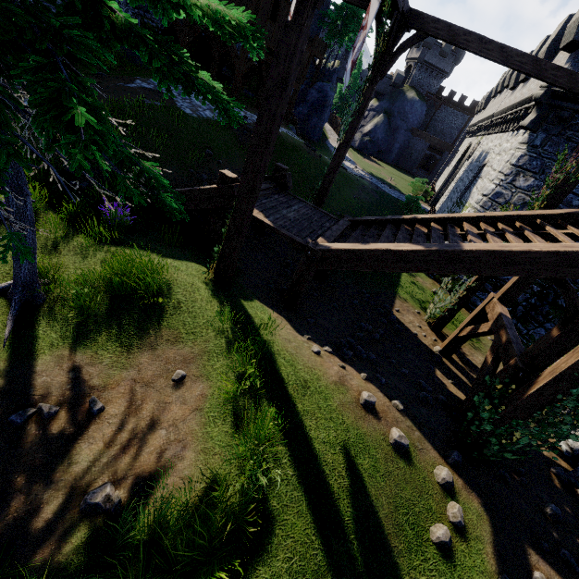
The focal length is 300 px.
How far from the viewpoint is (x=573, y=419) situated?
15.7 ft

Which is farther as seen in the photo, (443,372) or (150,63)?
(443,372)

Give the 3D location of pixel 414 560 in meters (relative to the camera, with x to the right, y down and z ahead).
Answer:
(1.69, 3.67, 4.01)

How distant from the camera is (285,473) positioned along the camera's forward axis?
401cm

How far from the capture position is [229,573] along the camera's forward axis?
10.4ft

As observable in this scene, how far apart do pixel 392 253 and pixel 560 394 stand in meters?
3.52

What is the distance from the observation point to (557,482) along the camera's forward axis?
6477mm

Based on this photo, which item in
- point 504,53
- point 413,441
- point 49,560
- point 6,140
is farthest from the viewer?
point 504,53

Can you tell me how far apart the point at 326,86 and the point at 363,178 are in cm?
1226

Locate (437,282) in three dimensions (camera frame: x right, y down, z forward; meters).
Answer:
(7.55, -0.35, 15.18)

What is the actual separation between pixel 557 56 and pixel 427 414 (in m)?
16.5

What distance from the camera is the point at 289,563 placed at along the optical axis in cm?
337

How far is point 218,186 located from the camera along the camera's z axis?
7108 mm

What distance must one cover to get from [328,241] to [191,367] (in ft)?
14.2

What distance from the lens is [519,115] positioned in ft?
47.1

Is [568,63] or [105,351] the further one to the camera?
[568,63]

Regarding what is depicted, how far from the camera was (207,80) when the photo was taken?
413 centimetres

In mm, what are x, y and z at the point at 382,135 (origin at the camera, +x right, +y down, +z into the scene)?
(14555, -24122, 46353)

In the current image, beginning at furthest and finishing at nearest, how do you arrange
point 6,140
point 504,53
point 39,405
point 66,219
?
1. point 504,53
2. point 66,219
3. point 39,405
4. point 6,140

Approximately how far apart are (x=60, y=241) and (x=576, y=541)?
1142cm

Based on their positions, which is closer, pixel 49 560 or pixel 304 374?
pixel 49 560

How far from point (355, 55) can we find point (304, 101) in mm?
29468

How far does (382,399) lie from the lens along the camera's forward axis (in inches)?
224
